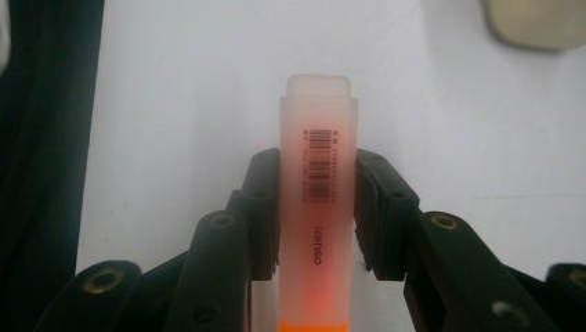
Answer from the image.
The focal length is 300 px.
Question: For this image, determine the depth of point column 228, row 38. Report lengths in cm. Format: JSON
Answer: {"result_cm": 16.5}

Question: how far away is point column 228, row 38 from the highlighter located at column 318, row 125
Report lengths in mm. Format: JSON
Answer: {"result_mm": 103}

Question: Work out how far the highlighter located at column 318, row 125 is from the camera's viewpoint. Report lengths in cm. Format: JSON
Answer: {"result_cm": 9.1}

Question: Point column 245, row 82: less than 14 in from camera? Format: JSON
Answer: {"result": true}

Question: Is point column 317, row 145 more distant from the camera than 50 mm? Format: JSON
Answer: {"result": true}

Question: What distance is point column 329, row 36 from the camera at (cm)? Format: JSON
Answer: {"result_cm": 17.9}

